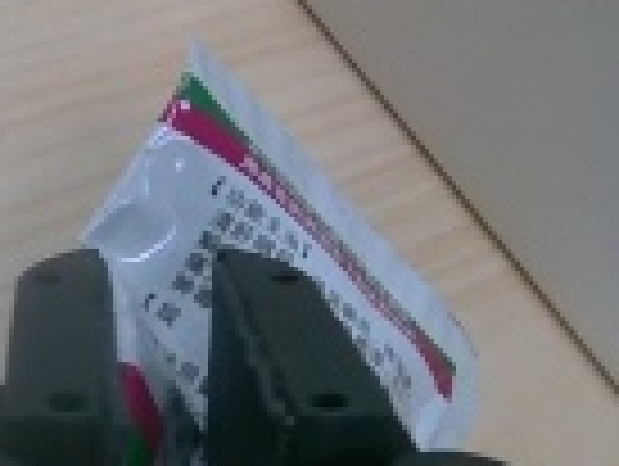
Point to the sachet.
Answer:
(332, 264)

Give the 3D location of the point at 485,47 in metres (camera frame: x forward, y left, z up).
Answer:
(0.166, -0.026, 0.029)

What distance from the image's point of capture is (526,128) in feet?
0.545

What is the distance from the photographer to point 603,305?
0.165 metres

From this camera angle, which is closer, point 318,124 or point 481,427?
point 481,427

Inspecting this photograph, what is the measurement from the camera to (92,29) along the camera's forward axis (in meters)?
0.168

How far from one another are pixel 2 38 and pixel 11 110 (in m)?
0.016

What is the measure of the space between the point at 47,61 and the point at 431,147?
0.068m

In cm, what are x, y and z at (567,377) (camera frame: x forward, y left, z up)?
(16.6, -3.9, -2.3)

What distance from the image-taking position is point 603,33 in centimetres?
15.2

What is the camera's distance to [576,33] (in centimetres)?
15.5

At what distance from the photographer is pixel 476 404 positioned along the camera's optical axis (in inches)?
6.05

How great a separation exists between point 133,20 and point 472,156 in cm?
6.2

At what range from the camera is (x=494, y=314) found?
0.168 metres

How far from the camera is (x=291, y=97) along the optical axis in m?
0.178
